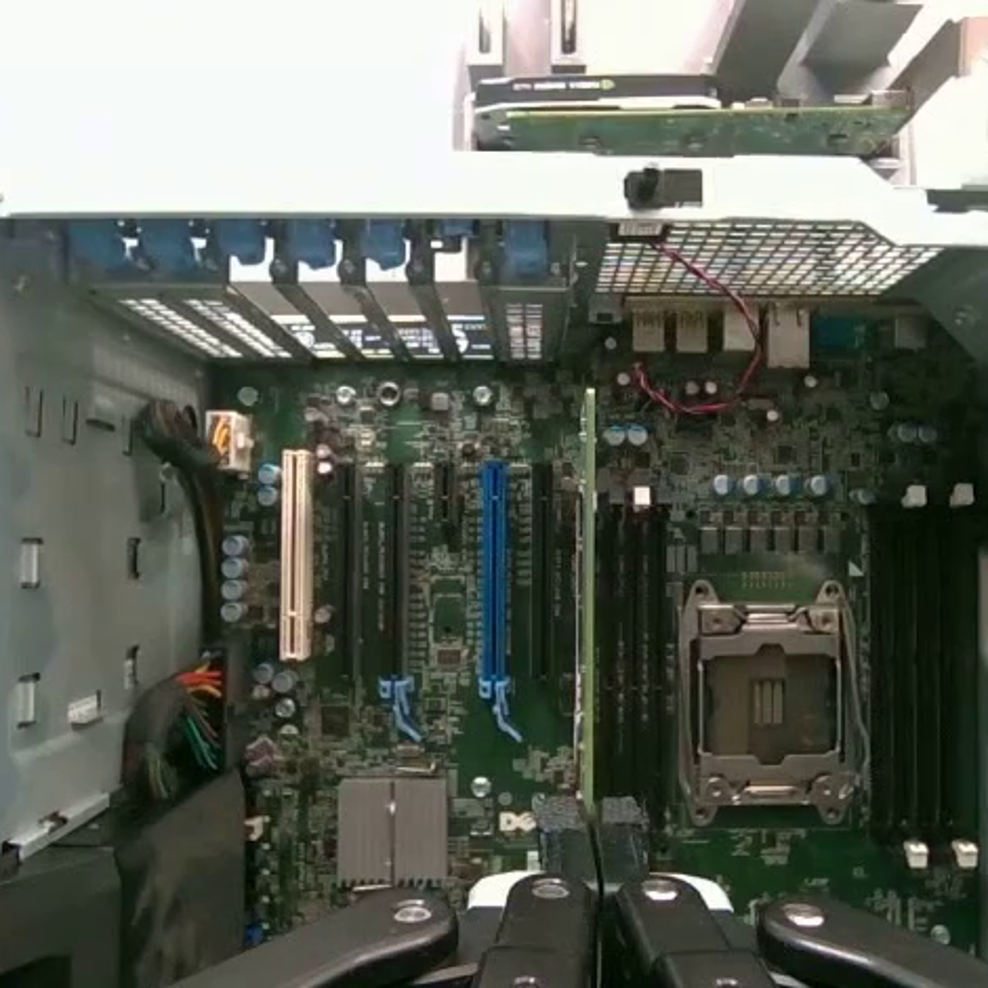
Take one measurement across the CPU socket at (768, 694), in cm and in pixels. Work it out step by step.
Physical size ≈ 8.3 cm
Endpoints: (768, 604), (768, 804)
Size in pixels = 804 - 604 = 200 px
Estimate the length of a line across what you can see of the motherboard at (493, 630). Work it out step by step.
Physical size ≈ 30.8 cm
Endpoints: (239, 632), (962, 628)
Size in pixels = sqrt((962 - 239)^2 + (632 - 628)^2) = 723 px
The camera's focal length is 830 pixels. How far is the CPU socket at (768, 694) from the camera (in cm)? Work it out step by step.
Depth = focal length * physical size / size in pixels = 830 * 8.3 / 200 = 34.4 cm
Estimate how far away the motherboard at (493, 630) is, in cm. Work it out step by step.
Depth = focal length * physical size / size in pixels = 830 * 30.8 / 723 = 35.4 cm
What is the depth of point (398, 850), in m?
0.338
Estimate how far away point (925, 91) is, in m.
0.282
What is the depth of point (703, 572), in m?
0.353
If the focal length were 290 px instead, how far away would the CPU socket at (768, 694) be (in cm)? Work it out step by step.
Depth = focal length * physical size / size in pixels = 290 * 8.3 / 200 = 12.0 cm
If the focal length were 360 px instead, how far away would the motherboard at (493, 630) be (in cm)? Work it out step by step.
Depth = focal length * physical size / size in pixels = 360 * 30.8 / 723 = 15.3 cm
